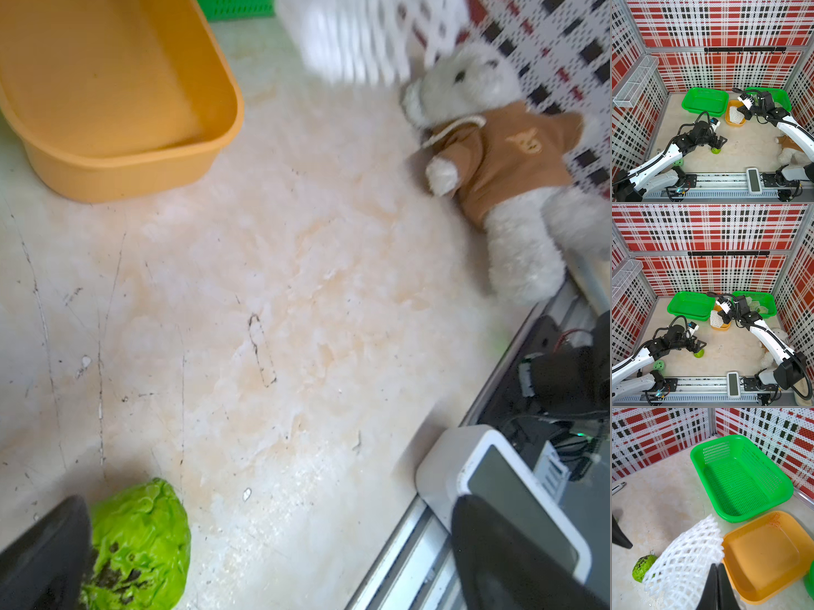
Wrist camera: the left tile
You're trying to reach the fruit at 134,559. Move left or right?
left

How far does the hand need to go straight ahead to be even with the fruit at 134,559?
1.8 in

